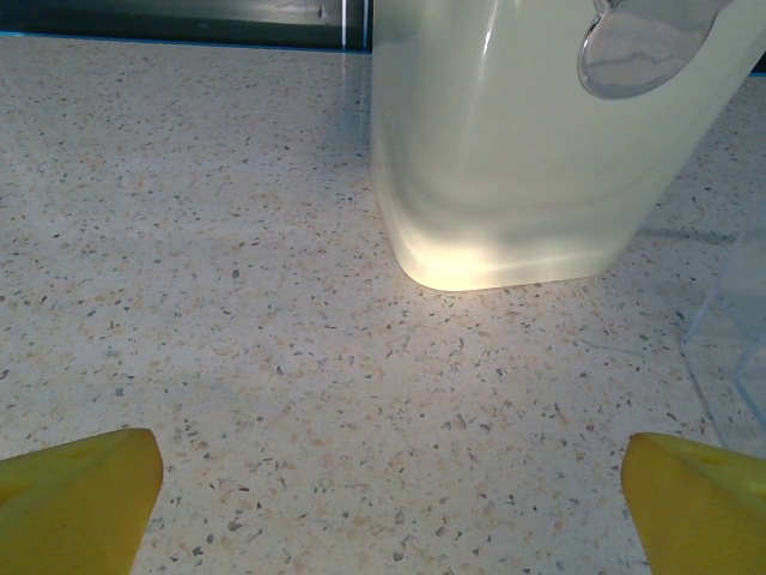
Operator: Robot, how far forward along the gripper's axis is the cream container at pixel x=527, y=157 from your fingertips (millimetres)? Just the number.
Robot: 101
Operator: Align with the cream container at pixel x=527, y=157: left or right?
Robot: right
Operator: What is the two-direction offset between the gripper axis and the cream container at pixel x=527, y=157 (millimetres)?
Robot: 48 right, then 39 up
